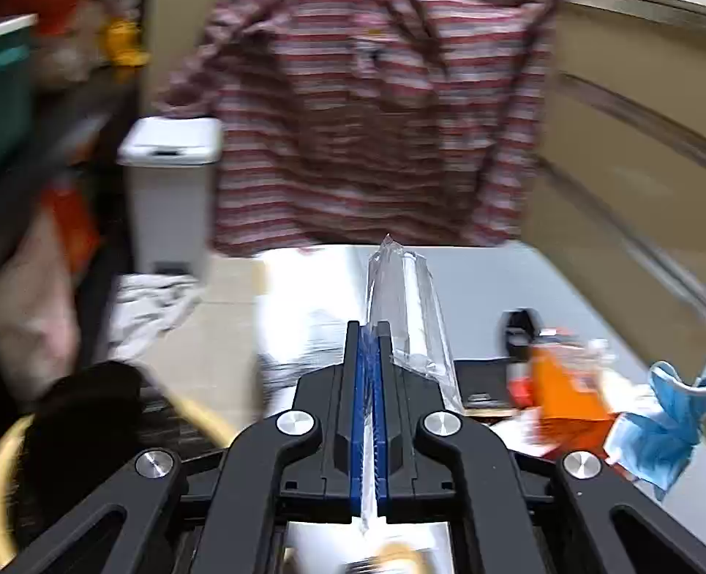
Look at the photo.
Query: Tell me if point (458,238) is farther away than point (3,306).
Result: yes
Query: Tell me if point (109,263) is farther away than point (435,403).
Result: yes
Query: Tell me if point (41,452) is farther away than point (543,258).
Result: no
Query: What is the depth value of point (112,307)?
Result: 32.4 in
